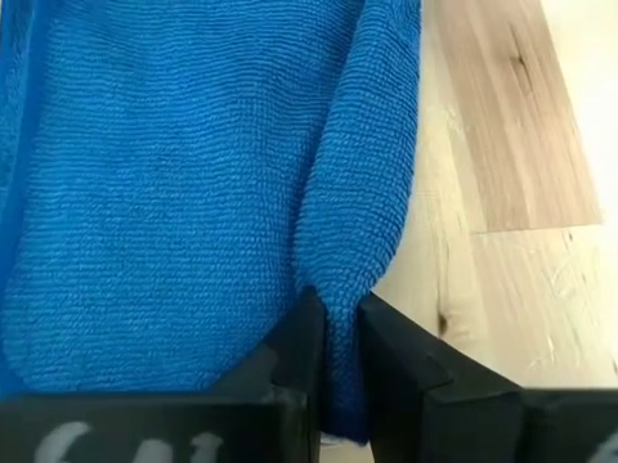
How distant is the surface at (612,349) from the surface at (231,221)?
The distance from the surface at (231,221) to the surface at (612,349) is 112 millimetres.

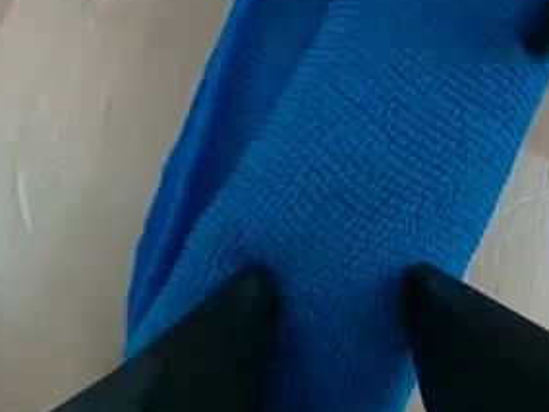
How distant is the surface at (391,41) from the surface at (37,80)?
The distance from the surface at (37,80) to the surface at (391,41) is 72 millimetres.

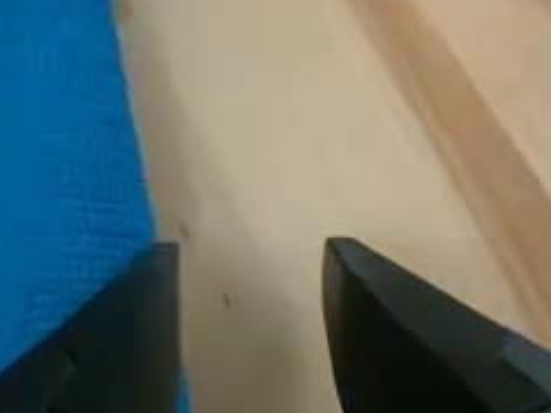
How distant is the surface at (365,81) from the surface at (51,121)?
The distance from the surface at (51,121) to the surface at (365,81) is 53 millimetres.

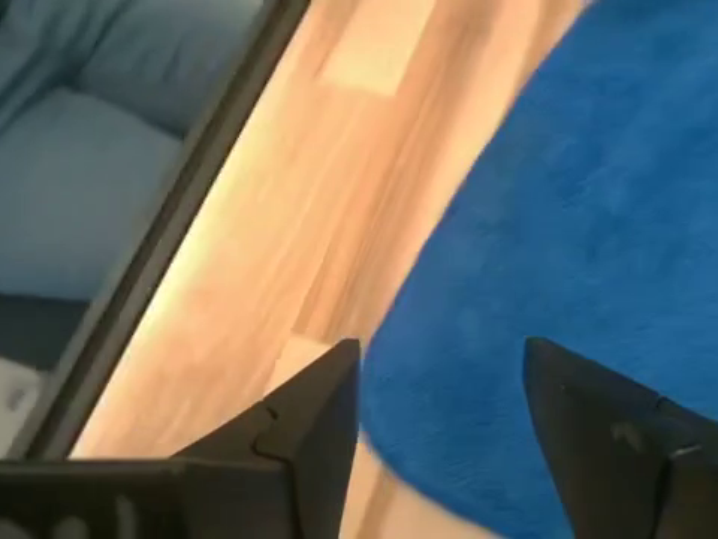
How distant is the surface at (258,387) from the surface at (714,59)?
The distance from the surface at (714,59) to the surface at (258,387) is 205 millimetres.

